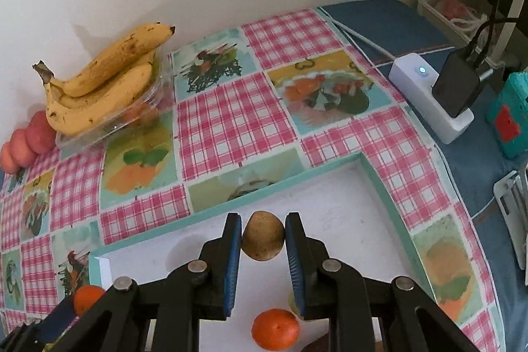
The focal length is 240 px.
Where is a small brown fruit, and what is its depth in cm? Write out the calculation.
Position in the image: (263, 240)
Opposite edges: (256, 261), (272, 213)
Apparent size = sqrt((272 - 256)^2 + (261 - 213)^2) = 51 px
Physical size: about 2.6 cm
Distance from the camera = focal length * physical size / apparent size = 240 * 2.6 / 51 = 12.2 cm
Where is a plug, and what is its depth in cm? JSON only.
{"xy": [457, 85], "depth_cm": 17.0}
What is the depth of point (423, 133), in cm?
21.6
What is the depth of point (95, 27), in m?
0.28
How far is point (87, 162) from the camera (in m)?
0.29
